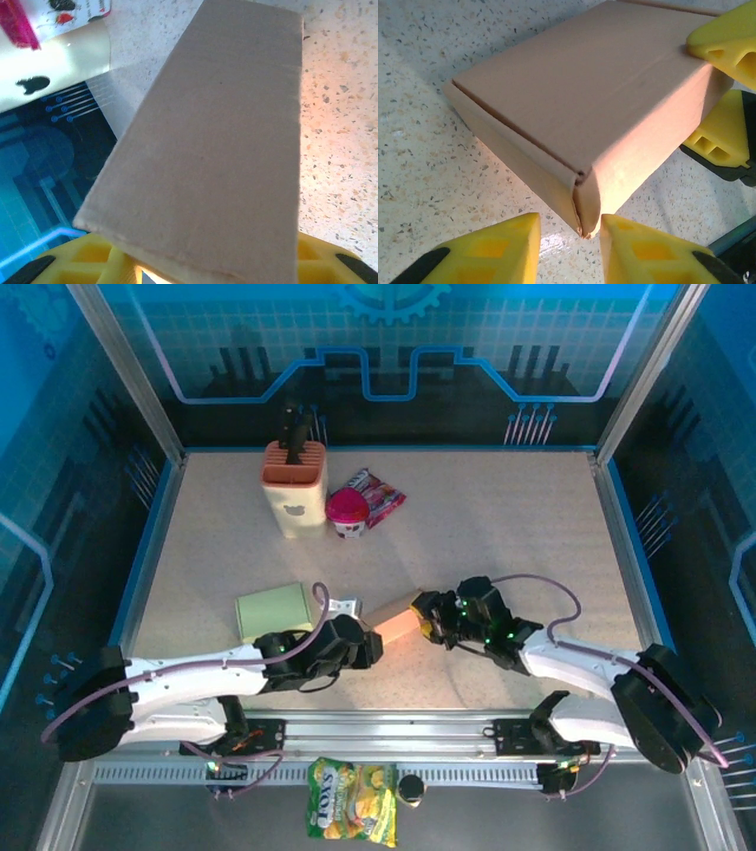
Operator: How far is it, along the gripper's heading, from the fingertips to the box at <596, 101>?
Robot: 29 mm
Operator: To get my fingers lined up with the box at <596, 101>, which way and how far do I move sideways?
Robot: Right 11 mm
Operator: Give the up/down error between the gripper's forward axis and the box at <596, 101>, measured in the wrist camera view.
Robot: Up 43 mm
